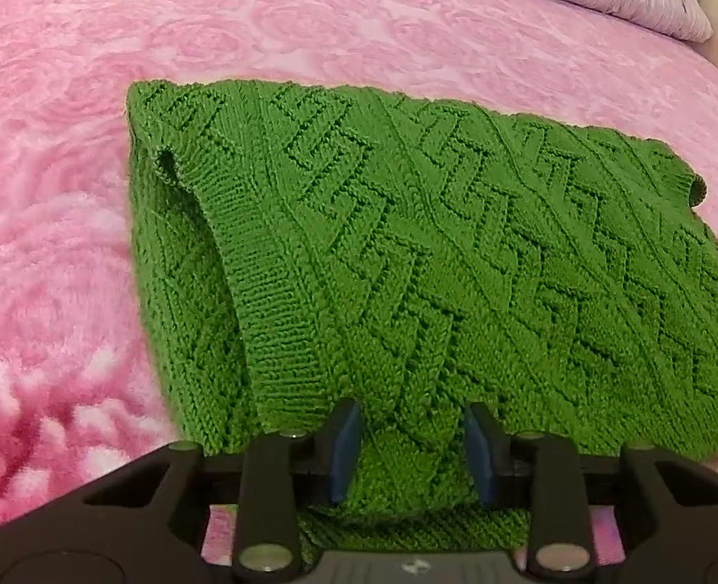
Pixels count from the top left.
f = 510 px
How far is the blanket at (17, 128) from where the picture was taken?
27.6 cm
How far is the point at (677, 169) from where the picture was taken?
33.9 cm
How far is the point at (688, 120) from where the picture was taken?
59.6 cm
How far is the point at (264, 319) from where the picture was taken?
18.1 cm
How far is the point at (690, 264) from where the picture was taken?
26.0 cm
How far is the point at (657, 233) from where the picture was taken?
26.8 cm
